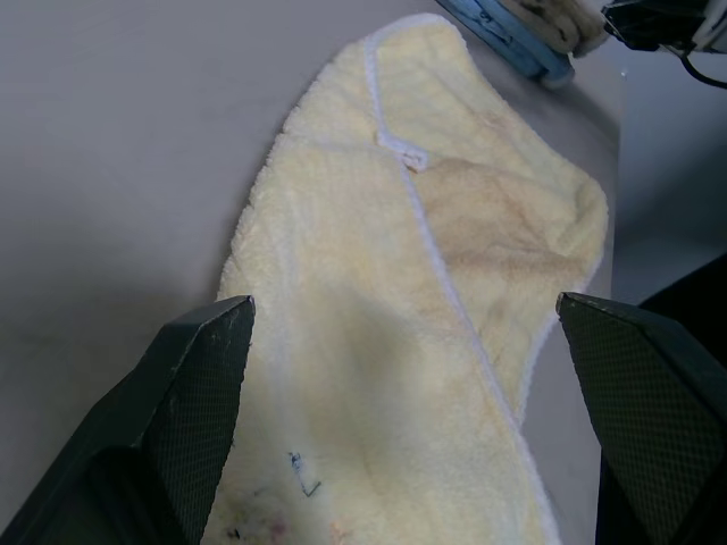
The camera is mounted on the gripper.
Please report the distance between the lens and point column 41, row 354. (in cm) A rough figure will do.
11
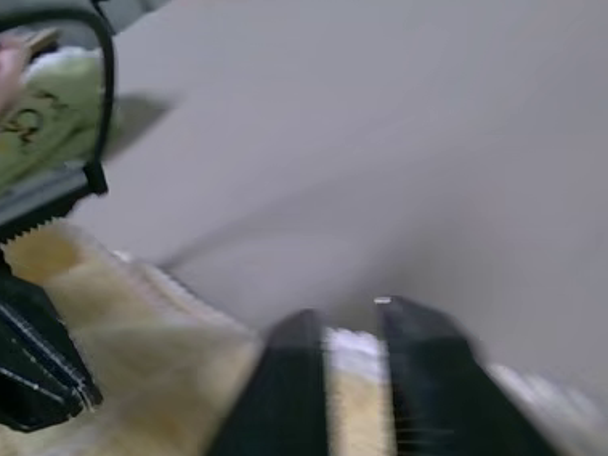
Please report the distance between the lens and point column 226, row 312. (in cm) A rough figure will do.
25
